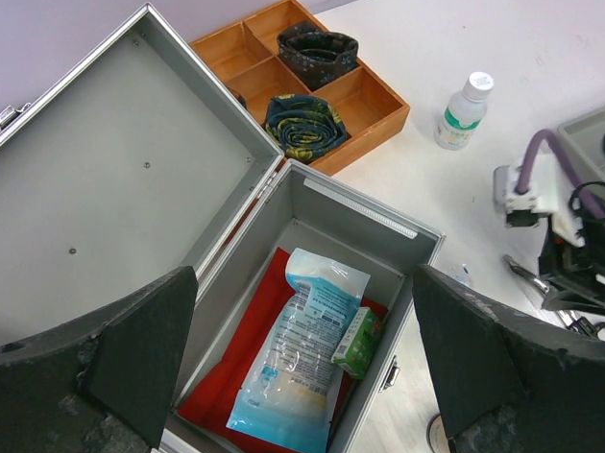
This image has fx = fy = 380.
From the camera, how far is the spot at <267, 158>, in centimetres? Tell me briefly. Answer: Its depth is about 35.8 cm.
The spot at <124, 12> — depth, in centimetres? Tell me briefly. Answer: 47.9 cm from the camera.
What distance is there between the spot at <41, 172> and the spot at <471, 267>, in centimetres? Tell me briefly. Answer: Approximately 42.0 cm.
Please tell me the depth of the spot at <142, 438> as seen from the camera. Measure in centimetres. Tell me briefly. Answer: Close to 10.1 cm.
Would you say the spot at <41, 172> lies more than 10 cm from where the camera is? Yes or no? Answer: yes
